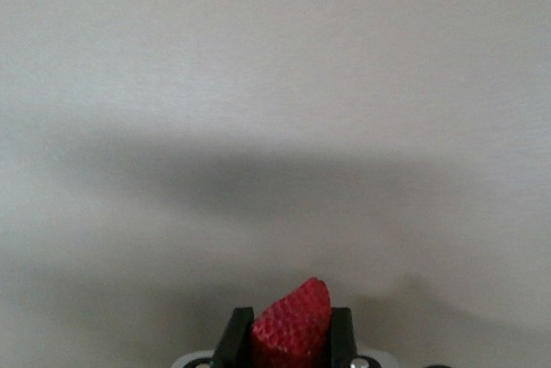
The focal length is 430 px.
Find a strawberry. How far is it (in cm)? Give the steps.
Position in the image: (288, 335)
Opposite edges: (250, 340), (327, 341)
Size in the image = √((327 - 250)² + (341 - 340)²) = 77 px
Actual size ≈ 2.4 cm
Distance from the camera = focal length · actual size / size in the image = 430 · 2.4 / 77 = 13.4 cm
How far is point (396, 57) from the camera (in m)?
0.193
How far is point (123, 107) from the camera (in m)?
0.237
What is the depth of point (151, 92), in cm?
23.1
